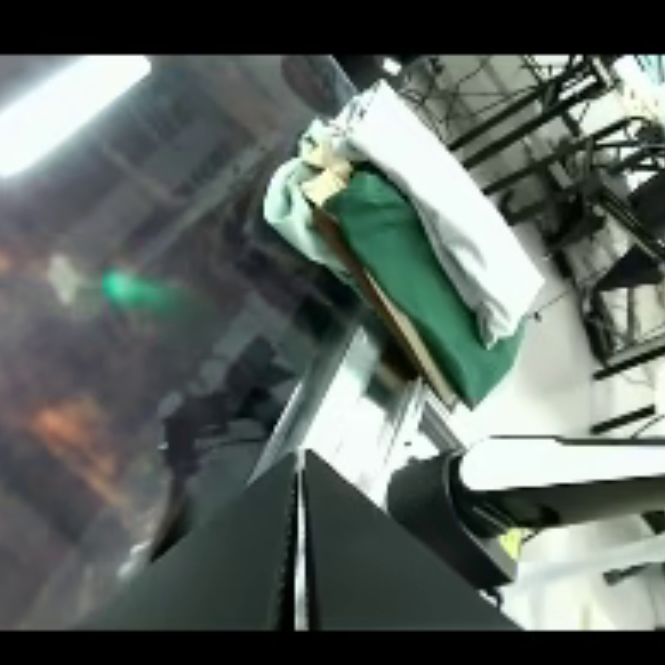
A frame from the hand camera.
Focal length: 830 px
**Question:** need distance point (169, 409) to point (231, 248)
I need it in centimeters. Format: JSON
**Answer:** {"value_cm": 20.4}

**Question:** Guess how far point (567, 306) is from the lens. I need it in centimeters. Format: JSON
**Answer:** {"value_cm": 348.0}

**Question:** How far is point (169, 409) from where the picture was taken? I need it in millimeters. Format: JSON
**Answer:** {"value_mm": 666}

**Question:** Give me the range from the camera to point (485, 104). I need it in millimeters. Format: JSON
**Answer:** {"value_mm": 3633}

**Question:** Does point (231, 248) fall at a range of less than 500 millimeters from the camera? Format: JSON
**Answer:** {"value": false}

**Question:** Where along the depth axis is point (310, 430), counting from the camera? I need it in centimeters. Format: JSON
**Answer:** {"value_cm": 78.7}

